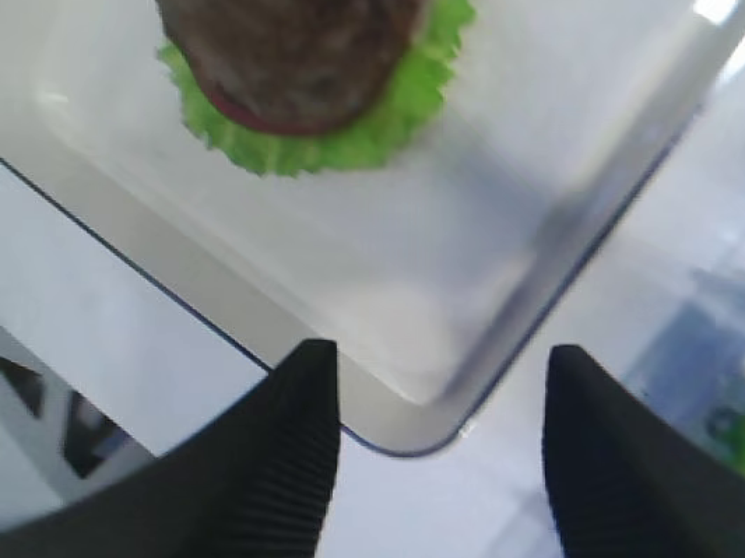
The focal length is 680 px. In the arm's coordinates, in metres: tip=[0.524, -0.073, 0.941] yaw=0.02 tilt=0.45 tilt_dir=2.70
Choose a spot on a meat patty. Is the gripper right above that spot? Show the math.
Meat patty: at (290, 17)
Going straight down, the gripper lands at: (586, 252)
Error right in the picture ≈ -0.082 m
Error up in the picture ≈ 0.075 m
Picture right, in the arm's axes = (cos(yaw), sin(yaw)) = (cos(0.02), sin(0.02)) = (1.000, 0.020)
Picture up, in the arm's axes = (-sin(yaw), cos(yaw)) = (-0.020, 1.000)
Move = error right × picture right + error up × picture up = -0.082 × (1.000, 0.020) + 0.075 × (-0.020, 1.000) = (-0.084, 0.073) m
Goal = tip + move = (0.524, -0.073) + (-0.084, 0.073) = (0.440, 0.000) m
Distance to move = √((-0.084)² + 0.073²) = 0.111 m
Lined up (within 0.02 m)? 0.111 ≥ 0.02, so no
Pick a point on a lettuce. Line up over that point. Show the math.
Lettuce: at (411, 101)
Going straight down, the gripper lands at: (586, 252)
Error right in the picture ≈ -0.052 m
Error up in the picture ≈ 0.050 m
Picture right, in the arm's axes = (cos(yaw), sin(yaw)) = (cos(0.02), sin(0.02)) = (1.000, 0.020)
Picture up, in the arm's axes = (-sin(yaw), cos(yaw)) = (-0.020, 1.000)
Move = error right × picture right + error up × picture up = -0.052 × (1.000, 0.020) + 0.050 × (-0.020, 1.000) = (-0.053, 0.049) m
Goal = tip + move = (0.524, -0.073) + (-0.053, 0.049) = (0.471, -0.024) m
Distance to move = √((-0.053)² + 0.049²) = 0.072 m
Lined up to begin with (within 0.02 m)? 0.072 ≥ 0.02, so no
